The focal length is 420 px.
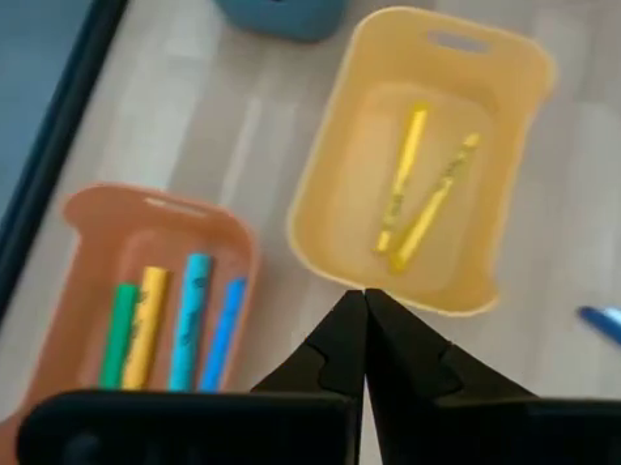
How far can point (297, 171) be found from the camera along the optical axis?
1.210ft

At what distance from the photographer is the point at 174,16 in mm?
406

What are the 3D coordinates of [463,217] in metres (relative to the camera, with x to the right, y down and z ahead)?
(0.126, -0.012, 0.348)

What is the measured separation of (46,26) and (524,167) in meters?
1.494

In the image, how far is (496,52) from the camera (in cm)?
31.2

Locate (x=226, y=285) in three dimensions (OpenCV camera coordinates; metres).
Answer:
(-0.068, 0.043, 0.343)

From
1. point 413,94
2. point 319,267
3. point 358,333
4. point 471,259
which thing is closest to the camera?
point 358,333

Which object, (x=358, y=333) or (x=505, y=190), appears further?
(x=505, y=190)

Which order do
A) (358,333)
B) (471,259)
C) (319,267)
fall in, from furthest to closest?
(471,259)
(319,267)
(358,333)

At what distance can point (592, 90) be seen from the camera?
14.50 inches

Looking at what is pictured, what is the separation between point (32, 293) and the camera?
0.357 m

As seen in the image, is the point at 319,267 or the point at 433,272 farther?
the point at 433,272

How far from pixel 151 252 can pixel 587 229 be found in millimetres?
363

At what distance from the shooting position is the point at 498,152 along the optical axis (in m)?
0.346

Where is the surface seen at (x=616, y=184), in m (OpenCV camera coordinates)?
(0.257, -0.040, 0.350)

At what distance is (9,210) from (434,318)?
365mm

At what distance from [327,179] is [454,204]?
109 mm

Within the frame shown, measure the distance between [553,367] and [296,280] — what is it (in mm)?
213

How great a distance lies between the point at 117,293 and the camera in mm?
338

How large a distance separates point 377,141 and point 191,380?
0.814 ft

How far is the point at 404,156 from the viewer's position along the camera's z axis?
356 mm

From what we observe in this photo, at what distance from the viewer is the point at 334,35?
39.4cm

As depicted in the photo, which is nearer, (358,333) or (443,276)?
(358,333)
